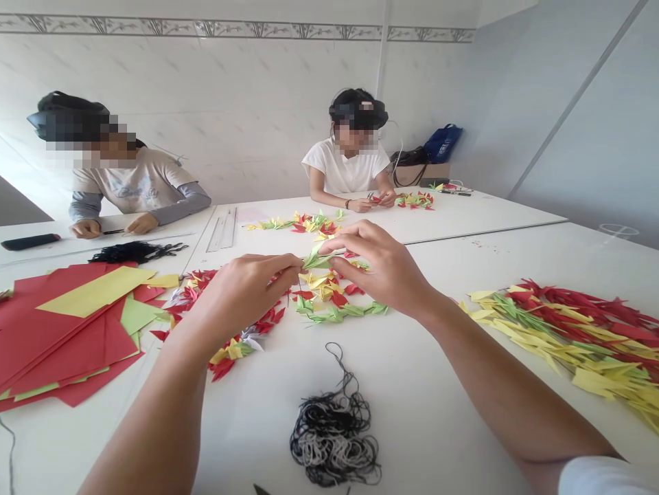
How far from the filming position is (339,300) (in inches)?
17.28

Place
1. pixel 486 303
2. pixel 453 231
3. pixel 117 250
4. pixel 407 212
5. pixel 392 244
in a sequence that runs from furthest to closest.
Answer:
pixel 407 212
pixel 453 231
pixel 117 250
pixel 486 303
pixel 392 244

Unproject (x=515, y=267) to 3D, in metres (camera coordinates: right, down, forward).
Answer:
(0.487, 0.070, 0.577)

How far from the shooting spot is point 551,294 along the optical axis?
0.449 meters

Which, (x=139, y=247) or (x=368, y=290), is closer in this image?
(x=368, y=290)

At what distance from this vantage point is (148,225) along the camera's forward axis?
2.459 feet

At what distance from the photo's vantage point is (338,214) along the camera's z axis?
83.2 cm

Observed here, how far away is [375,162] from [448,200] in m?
0.408

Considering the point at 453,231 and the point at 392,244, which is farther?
the point at 453,231

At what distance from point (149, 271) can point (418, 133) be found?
2278mm

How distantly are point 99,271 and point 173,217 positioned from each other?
1.242ft

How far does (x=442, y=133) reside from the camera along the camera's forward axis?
5.682 feet

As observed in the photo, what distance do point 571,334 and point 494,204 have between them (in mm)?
725

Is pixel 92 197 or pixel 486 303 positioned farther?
pixel 92 197

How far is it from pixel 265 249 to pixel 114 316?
0.362 meters

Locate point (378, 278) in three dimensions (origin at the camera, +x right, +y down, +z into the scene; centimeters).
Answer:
(4.7, 3.9, 20.9)

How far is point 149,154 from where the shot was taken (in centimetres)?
85.4

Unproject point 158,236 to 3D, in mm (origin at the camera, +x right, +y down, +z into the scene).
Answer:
(-595, -48, 747)

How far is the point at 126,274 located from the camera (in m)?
0.533

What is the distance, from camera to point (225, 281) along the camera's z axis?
19.9 centimetres

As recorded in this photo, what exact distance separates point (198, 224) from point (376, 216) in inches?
26.65

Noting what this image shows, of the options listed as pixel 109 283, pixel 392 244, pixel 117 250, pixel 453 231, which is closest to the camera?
pixel 392 244

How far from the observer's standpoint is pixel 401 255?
0.686 ft
